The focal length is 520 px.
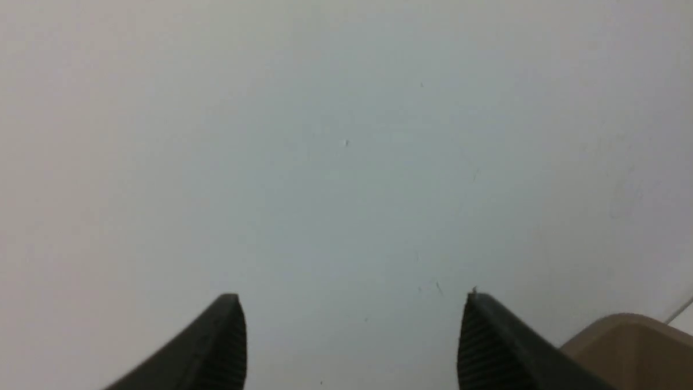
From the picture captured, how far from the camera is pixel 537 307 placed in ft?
1.537

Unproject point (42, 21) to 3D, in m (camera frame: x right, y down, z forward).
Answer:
(-0.120, -0.069, 0.206)

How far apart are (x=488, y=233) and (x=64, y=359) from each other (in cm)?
29.1

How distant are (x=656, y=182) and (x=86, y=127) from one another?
0.518 m

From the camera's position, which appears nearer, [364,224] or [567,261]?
[364,224]

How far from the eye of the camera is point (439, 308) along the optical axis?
39.0cm

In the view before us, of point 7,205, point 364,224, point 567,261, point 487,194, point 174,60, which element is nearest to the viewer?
point 7,205

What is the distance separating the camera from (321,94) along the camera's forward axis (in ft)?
0.935

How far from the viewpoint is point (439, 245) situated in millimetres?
372

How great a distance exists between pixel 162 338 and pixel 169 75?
0.133 meters

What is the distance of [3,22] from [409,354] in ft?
1.028

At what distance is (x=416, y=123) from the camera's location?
0.328m

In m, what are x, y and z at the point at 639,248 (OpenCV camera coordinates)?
(0.304, 0.056, 0.547)

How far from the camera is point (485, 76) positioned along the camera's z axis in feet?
1.148

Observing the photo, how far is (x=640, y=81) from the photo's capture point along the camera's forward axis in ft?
1.496

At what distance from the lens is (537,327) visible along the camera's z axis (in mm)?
480

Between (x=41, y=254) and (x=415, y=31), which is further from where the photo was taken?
(x=415, y=31)

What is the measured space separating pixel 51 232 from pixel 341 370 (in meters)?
0.199

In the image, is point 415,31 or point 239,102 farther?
point 415,31

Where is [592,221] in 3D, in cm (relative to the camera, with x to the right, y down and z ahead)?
(22.5, 2.5, 48.0)

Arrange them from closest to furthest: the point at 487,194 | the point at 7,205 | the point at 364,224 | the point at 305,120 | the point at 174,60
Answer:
the point at 7,205 < the point at 174,60 < the point at 305,120 < the point at 364,224 < the point at 487,194

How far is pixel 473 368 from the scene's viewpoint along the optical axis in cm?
10.8

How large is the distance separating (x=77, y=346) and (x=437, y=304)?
24.1 centimetres
